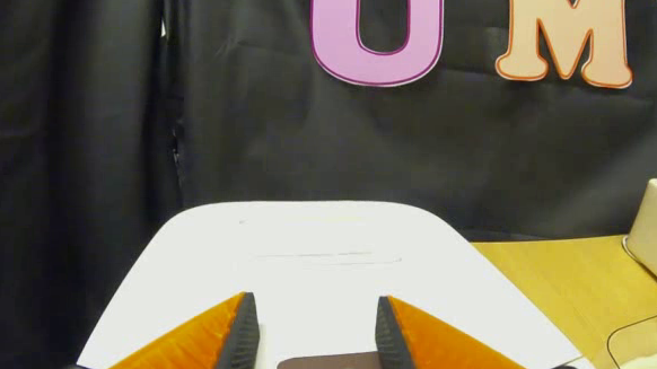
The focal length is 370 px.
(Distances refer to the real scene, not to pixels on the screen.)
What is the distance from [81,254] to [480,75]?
0.802 meters

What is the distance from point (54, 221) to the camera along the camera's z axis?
1.462 feet

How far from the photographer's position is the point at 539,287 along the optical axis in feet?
1.480

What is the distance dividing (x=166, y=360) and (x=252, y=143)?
2.001 ft

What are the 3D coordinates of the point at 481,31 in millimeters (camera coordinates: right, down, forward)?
(282, -308, 557)

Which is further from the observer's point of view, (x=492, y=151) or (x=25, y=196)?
(x=492, y=151)

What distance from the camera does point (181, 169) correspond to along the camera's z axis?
0.681 meters

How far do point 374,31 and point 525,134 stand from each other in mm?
366

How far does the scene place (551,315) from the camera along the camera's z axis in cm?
38.1

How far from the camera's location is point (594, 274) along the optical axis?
1.486 ft

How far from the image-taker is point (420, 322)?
12.3cm

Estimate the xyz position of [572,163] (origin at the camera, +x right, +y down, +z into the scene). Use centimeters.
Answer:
(49.4, -3.5, 60.9)

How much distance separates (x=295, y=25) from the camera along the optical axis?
62.4 centimetres

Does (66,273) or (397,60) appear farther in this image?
(397,60)

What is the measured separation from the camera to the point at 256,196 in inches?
27.62

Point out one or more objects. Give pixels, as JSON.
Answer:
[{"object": "white rice cooker", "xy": [322, 268]}]

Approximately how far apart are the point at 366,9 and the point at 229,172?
44.0 cm
